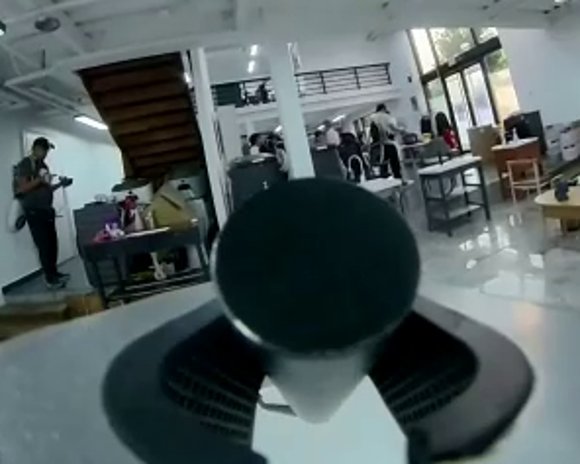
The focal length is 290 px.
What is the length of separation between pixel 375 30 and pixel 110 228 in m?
3.637

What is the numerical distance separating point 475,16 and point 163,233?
16.236 ft

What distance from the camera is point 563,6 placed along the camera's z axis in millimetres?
2964

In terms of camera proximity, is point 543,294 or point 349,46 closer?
point 543,294

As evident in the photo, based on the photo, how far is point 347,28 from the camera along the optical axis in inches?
110.59

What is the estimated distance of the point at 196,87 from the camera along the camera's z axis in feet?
9.342

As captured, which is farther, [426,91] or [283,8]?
[426,91]

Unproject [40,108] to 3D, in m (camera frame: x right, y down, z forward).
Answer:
(-3.820, -1.552, 3.460)

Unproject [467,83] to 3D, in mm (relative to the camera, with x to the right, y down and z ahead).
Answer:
(3590, -2755, 4793)

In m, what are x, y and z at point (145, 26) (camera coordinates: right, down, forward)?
(-1.532, -1.981, 2.345)

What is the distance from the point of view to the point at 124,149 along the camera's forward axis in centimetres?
406.0

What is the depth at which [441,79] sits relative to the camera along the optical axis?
4832 millimetres

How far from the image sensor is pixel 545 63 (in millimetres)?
3841

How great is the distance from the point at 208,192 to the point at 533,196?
4418 millimetres

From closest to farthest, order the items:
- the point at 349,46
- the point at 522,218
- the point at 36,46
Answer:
1. the point at 36,46
2. the point at 522,218
3. the point at 349,46

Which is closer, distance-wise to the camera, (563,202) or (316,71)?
(563,202)

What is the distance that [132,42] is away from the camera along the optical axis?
238.5 cm

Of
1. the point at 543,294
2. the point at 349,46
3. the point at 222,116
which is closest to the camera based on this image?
the point at 543,294

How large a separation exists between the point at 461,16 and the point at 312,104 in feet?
9.736

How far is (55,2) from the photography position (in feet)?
5.262

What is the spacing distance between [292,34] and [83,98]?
349.4cm

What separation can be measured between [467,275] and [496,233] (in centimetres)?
92.8

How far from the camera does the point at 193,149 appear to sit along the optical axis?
441.4cm
